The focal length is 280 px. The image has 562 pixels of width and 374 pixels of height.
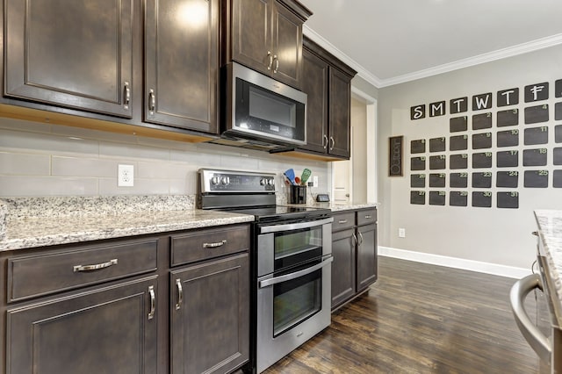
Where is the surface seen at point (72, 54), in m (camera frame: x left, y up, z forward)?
(0.88, 0.56, 1.16)

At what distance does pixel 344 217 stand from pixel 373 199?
6.90 ft

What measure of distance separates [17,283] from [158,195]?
907mm

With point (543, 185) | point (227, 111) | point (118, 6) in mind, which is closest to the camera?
point (118, 6)

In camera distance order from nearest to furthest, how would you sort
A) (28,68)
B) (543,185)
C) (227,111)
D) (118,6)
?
1. (28,68)
2. (118,6)
3. (227,111)
4. (543,185)

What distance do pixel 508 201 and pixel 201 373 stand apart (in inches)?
144

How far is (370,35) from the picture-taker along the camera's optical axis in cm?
297

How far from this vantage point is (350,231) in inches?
93.4

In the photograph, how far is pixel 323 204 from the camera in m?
2.61

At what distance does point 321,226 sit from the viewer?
6.42ft

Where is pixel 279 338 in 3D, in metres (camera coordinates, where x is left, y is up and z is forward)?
(0.01, -0.89, 1.62)

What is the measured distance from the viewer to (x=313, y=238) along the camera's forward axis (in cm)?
191

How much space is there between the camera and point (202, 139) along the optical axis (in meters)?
1.77

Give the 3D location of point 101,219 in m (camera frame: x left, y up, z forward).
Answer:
(0.87, -0.15, 1.33)

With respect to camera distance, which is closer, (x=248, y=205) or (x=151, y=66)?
(x=151, y=66)

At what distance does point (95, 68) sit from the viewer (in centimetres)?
122

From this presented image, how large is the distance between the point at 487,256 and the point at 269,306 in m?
3.17

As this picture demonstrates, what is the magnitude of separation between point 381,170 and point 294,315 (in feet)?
10.2

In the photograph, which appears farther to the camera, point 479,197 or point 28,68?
point 479,197

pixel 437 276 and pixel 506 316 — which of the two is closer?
pixel 506 316

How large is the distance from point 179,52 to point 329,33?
6.64ft

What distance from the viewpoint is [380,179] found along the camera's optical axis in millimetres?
4270

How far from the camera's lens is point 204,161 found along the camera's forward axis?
6.49ft
